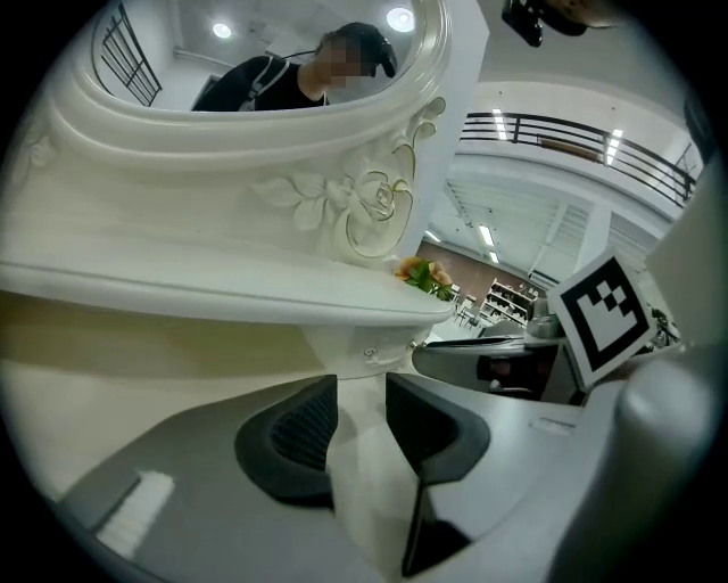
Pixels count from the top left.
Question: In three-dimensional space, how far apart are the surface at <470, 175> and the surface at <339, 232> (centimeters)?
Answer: The distance is about 275.9 cm.

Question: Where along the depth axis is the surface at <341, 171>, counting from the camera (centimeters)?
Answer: About 17.2 cm from the camera.

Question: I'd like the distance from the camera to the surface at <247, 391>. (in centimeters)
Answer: Close to 10.7 cm.

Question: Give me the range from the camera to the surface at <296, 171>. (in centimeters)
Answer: It's about 14.4 cm away.

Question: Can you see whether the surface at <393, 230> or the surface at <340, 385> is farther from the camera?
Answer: That's the surface at <393, 230>.

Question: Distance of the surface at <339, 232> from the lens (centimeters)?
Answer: Estimated at 20.5 cm.

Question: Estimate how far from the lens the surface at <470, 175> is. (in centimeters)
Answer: 192.0 cm.

